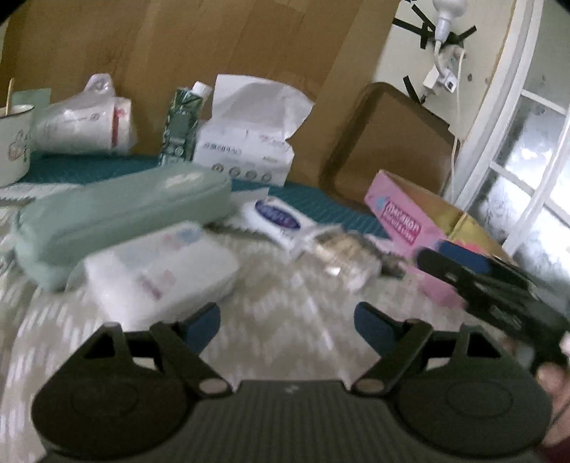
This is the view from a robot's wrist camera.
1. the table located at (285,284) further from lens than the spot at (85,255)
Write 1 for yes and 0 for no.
1
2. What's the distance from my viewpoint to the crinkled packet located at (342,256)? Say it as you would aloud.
Twenty-six centimetres.
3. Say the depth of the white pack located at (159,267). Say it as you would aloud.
Fourteen centimetres.
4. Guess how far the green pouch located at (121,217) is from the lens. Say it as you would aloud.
Fifteen centimetres.
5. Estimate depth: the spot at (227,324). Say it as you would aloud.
Sixteen centimetres.
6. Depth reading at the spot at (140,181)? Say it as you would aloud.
Twenty centimetres.
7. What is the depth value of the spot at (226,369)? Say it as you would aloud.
Fourteen centimetres.
